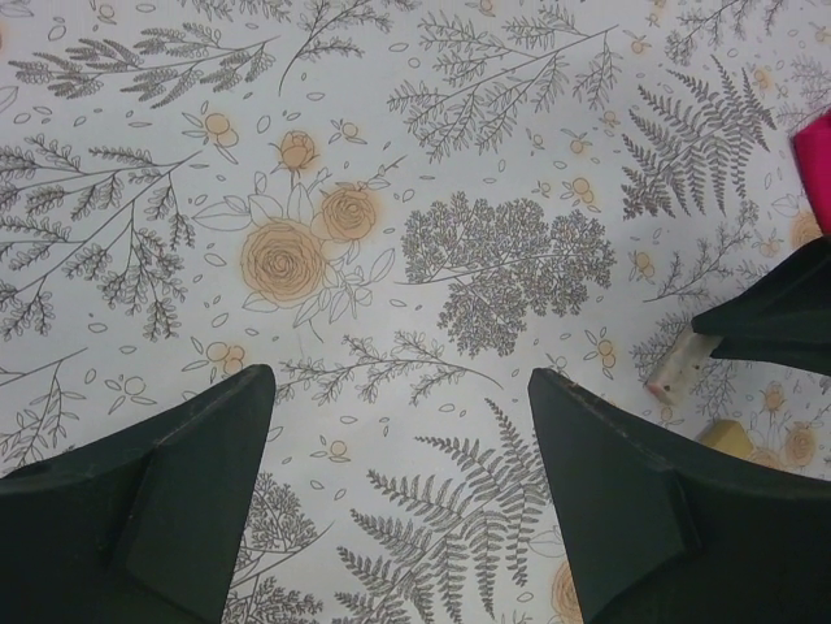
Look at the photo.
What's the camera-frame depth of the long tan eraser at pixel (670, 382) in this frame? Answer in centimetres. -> I'd estimate 29.4 centimetres.
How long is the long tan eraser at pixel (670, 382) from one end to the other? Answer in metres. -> around 0.047 metres
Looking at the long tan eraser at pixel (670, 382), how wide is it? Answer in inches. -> Around 0.9 inches across.
